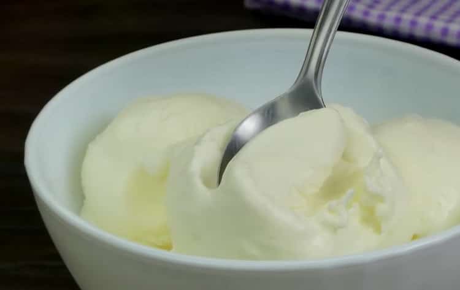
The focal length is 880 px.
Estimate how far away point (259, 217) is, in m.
0.21
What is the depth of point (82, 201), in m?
0.26
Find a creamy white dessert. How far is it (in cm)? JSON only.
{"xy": [143, 163], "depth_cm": 25.9}
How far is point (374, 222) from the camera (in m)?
0.23
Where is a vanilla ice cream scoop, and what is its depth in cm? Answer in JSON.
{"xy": [287, 192], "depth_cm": 22.4}
